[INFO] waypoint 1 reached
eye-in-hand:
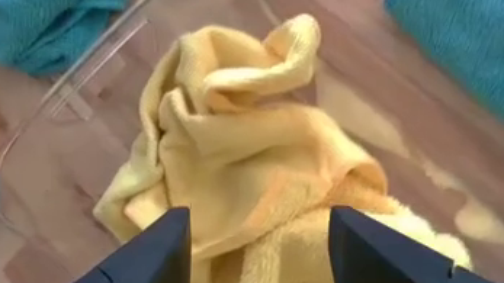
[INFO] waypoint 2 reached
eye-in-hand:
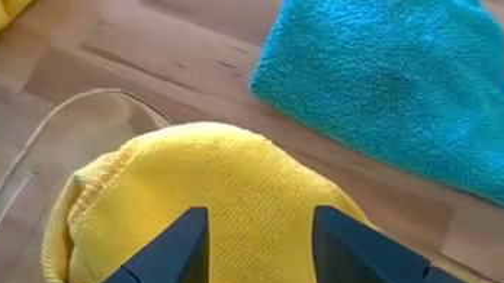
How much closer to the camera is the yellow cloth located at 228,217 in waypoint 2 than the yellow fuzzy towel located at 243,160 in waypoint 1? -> 3.3 in
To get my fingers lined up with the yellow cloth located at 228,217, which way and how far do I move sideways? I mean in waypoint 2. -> 0.3 in to the left
